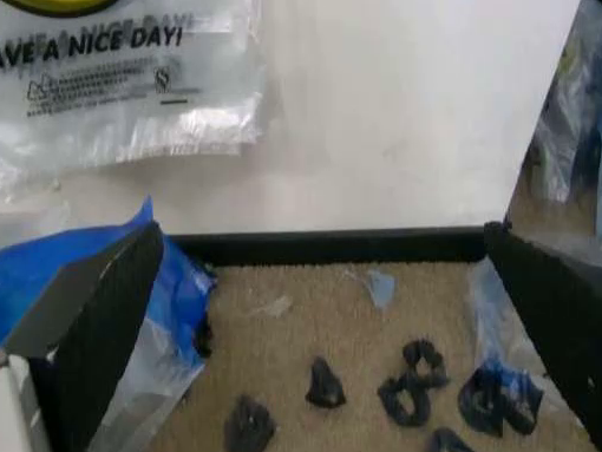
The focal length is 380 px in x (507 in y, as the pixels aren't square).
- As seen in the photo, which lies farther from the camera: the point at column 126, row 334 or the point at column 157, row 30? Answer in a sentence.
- I think the point at column 157, row 30.
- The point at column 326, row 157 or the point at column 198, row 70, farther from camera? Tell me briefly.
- Farther: the point at column 326, row 157
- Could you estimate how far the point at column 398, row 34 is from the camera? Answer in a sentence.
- Its depth is about 16.7 inches.
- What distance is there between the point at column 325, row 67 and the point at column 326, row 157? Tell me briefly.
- Best guess: 3.8 inches.
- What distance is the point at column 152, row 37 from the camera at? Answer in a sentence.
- The depth is 15.1 inches.
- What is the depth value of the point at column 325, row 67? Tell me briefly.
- Estimated at 17.4 inches.
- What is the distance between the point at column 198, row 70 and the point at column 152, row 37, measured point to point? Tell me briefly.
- ~2.0 inches
